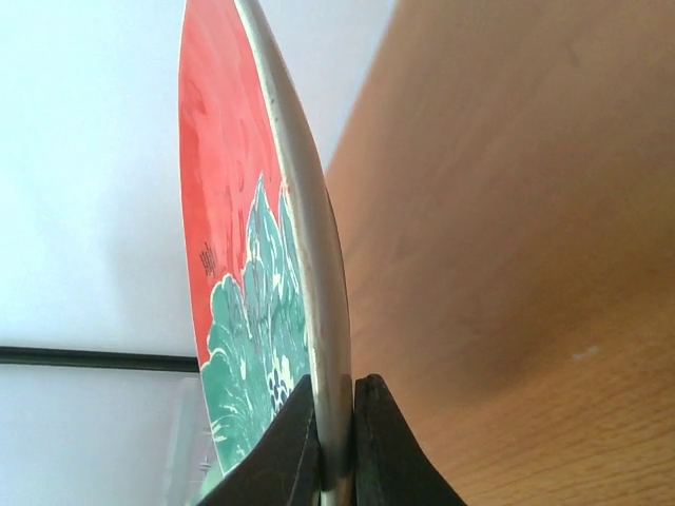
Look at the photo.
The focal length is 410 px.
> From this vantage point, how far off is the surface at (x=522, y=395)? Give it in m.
0.145m.
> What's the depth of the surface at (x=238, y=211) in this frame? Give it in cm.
18.3cm.
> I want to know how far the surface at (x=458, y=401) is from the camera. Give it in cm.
18.1cm.
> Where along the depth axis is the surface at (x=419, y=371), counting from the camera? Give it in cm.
21.5cm.
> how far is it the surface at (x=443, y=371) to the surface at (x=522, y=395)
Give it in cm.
5.1cm.
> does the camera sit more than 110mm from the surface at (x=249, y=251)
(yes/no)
Yes.
